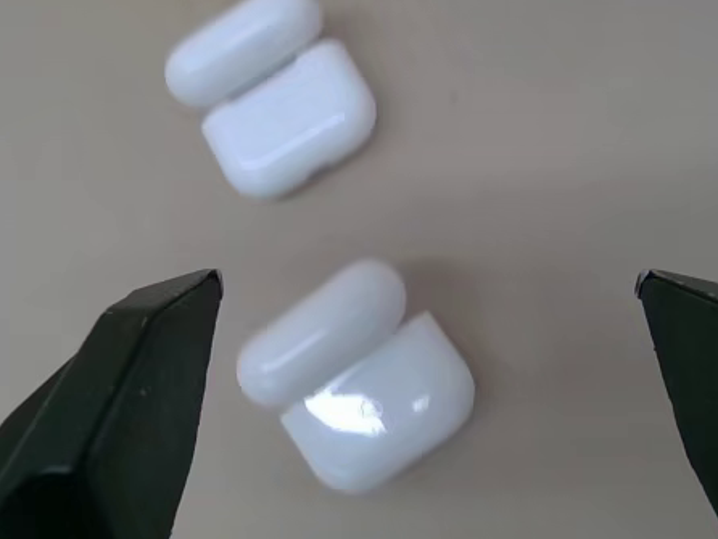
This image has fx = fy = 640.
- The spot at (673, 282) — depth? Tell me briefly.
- The distance from the camera to the spot at (673, 282) is 0.093 metres.
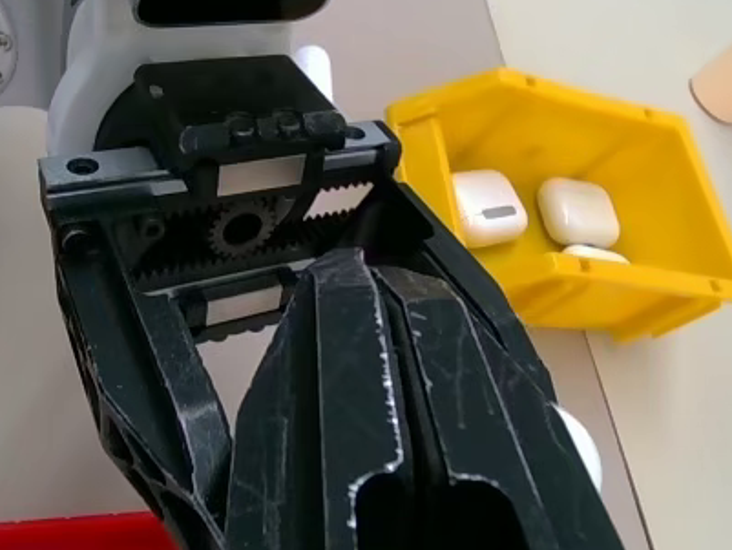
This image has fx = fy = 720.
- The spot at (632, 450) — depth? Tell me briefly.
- The distance from the camera to the spot at (632, 450) is 0.377 metres.
